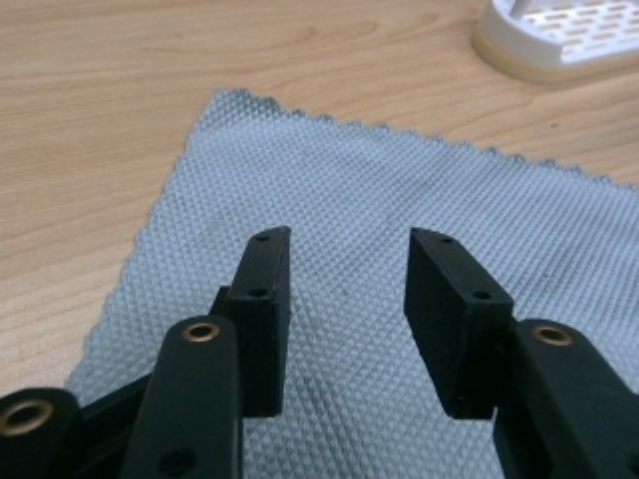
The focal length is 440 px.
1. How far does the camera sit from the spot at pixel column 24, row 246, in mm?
Roughly 142 millimetres
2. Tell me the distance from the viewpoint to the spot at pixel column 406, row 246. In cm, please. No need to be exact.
Roughly 17 centimetres
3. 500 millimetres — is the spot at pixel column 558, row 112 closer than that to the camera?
Yes
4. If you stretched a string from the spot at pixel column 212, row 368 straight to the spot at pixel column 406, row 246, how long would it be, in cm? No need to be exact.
Roughly 12 centimetres
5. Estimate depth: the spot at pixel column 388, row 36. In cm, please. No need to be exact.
Roughly 26 centimetres
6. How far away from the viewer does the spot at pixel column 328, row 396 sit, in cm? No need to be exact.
Roughly 13 centimetres
